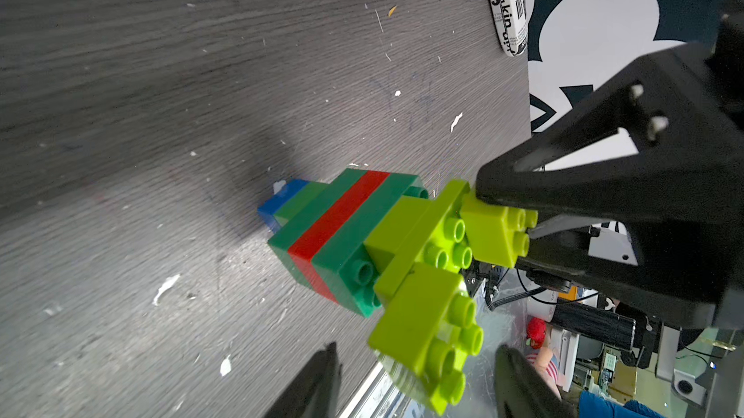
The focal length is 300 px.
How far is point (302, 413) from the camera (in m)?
0.074
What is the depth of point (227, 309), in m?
0.175
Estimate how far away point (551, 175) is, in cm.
10.5
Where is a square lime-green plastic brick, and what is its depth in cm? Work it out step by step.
Location: (425, 335)
Endpoints: (386, 308), (468, 355)
Apparent span = sqrt((468 - 386)**2 + (355 - 308)**2) = 95 px
Physical span ~ 3.0 cm
Distance = focal length * physical span / apparent span = 300 * 3.0 / 95 = 9.5 cm
